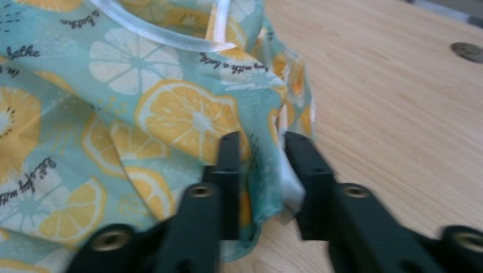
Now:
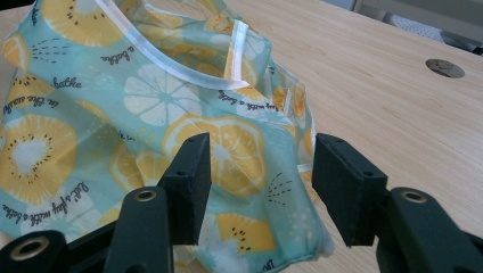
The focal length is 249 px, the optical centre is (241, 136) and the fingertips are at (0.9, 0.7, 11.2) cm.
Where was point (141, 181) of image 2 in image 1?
[117, 155]
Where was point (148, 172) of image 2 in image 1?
[123, 145]
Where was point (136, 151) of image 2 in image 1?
[109, 123]
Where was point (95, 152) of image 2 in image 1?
[62, 125]
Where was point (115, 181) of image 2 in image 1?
[86, 155]
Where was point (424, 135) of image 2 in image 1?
[443, 126]
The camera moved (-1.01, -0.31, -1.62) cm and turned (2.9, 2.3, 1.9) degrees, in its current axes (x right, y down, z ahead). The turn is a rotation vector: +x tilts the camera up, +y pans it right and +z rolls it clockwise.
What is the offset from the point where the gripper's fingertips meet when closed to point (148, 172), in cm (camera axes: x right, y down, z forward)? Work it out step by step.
Match in image 1: (123, 145)
Lens distortion: small
Without the rotation = (123, 145) rotated by (-2.9, -2.3, -1.9) degrees = (111, 162)
Disparity in x = 111 − 148 = -37 px
Pixels from centre = 111 − 241 = -130 px
Depth = (focal length × move right − pixels from centre × move ahead) ÷ disparity = (249 × (-1.01) − (-130) × (-1.62)) ÷ (-37) = (-251.49 − 210.6) ÷ (-37) = -462.09 ÷ (-37) = 12.5 cm
Right of the camera = (x − centre x) × depth ÷ focal length = (148 − 241) × 12.5 ÷ 249 = -4.7 cm
Down from the camera = (y − centre y) × depth ÷ focal length = (172 − 136) × 12.5 ÷ 249 = 1.8 cm
From the fingertips = (right, down, depth) − fingertips = (-4.7, 1.8, 12.5) − (0.9, 0.7, 11.2) = (-5.6, 1.1, 1.3) cm
Between the fingers? no
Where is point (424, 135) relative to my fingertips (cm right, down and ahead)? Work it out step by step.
Match in image 1: (443, 126)
Lens distortion: small
Without the rotation = (443, 126) rotated by (-2.9, -2.3, -1.9) degrees = (426, 132)
Disparity in y = 132 − 135 = -3 px, too small to triangulate
Estimated depth ≈ 25.2 cm
Right of the camera ≈ 18.8 cm
Down from the camera ≈ 0.0 cm
From the fingertips = (right, down, depth) − fingertips = (18.8, 0.0, 25.2) − (0.9, 0.7, 11.2) = (17.9, -0.7, 14.0) cm
Between the fingers? no
